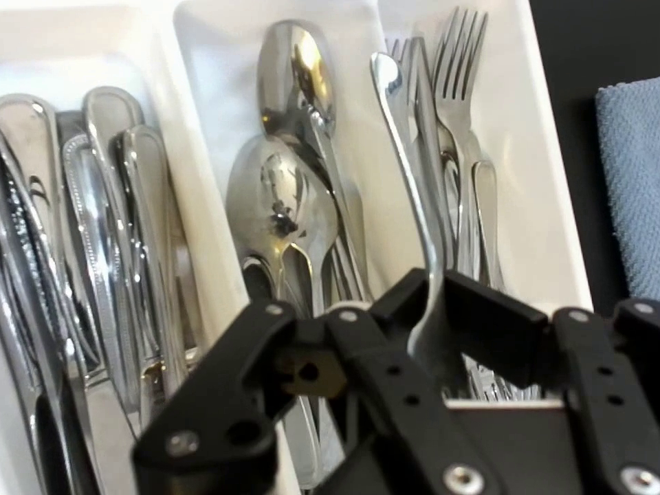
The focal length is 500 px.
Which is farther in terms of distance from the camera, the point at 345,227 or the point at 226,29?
the point at 345,227

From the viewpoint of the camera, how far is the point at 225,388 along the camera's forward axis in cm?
9.8

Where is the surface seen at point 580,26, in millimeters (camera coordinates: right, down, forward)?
(176, -156, 351)

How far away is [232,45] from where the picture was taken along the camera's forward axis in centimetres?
23.2

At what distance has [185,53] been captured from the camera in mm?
222

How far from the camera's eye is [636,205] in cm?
35.1

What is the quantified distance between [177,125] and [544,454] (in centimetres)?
17.7

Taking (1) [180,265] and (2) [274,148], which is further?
(2) [274,148]

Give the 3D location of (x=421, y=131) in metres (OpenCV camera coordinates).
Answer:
(0.050, -0.064, 0.277)

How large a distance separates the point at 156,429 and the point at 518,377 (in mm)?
68

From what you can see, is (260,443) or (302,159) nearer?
(260,443)

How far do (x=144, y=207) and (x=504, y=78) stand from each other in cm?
21.0

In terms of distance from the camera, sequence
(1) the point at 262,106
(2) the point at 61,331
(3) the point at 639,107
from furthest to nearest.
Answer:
(3) the point at 639,107 > (1) the point at 262,106 > (2) the point at 61,331

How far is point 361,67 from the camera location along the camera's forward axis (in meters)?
0.24

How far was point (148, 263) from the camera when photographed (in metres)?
0.22

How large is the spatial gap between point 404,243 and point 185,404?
6.89 inches

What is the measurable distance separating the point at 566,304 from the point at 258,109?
8.14 inches

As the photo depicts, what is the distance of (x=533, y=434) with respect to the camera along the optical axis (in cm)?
8.7

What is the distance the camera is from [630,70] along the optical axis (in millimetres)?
370

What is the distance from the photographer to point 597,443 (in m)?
0.07

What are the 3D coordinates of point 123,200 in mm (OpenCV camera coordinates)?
(-86, -20, 212)

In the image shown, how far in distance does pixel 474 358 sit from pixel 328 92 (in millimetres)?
163

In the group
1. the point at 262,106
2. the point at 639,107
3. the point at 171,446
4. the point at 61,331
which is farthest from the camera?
the point at 639,107
